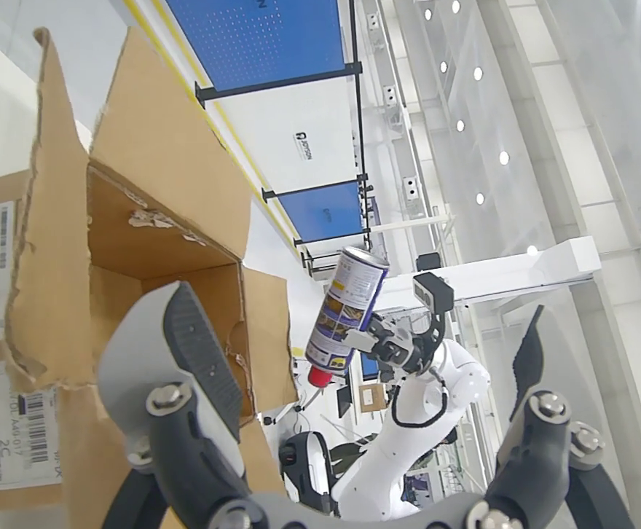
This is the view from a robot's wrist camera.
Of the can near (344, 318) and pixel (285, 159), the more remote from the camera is pixel (285, 159).
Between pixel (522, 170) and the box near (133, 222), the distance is 6.28 metres.
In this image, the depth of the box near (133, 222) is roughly 0.37 metres.
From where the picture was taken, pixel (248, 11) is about 2.10 metres away.
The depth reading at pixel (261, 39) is 2.27 metres.
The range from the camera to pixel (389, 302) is 5.60 metres.
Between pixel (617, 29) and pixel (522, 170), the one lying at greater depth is pixel (522, 170).
